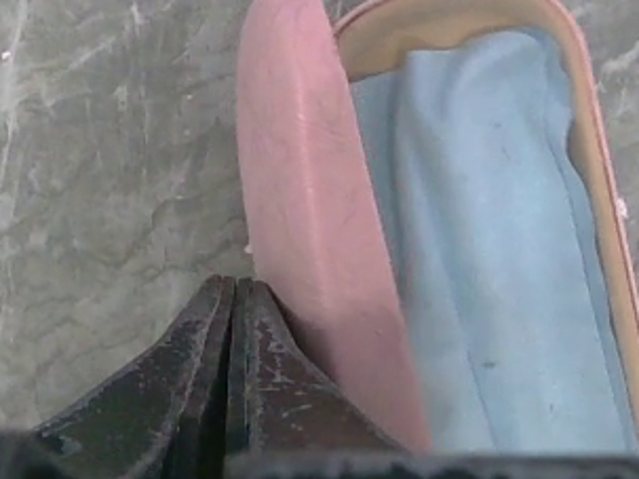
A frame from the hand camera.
Q1. Tell me: the spot at (612, 77) or the open tan-pink oblong case near (302, 193), which is nearer the camera?
A) the spot at (612, 77)
B) the open tan-pink oblong case near (302, 193)
A1. B)

Q2. So how far away from us is the spot at (30, 190) in this picture?
A) 181 mm
B) 379 mm
C) 262 mm
A2. A)

Q3. distance from camera to the light blue cloth near (496, 237)?
A) 598 mm
B) 333 mm
C) 185 mm
D) 1074 mm
A3. C)

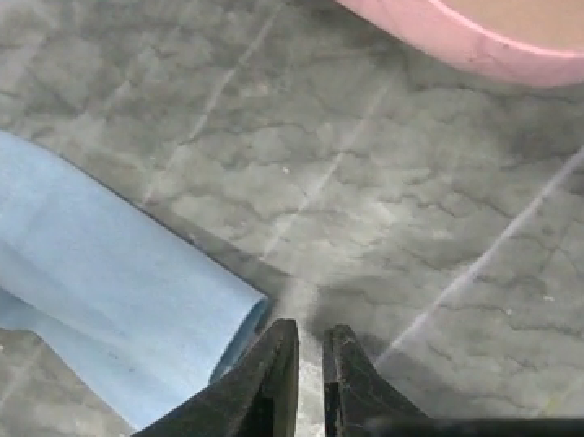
Q4. Tell me: the spot at (233, 272) or the spot at (474, 104), which is nearer the camera?
A) the spot at (233, 272)
B) the spot at (474, 104)
A4. B)

Q5. So how far away from us is the spot at (169, 85) in this picture?
A) 167 mm
B) 85 mm
C) 330 mm
A5. A)

Q6. distance from camera to the spot at (126, 281)?
A) 169 mm
B) 93 mm
A6. A)

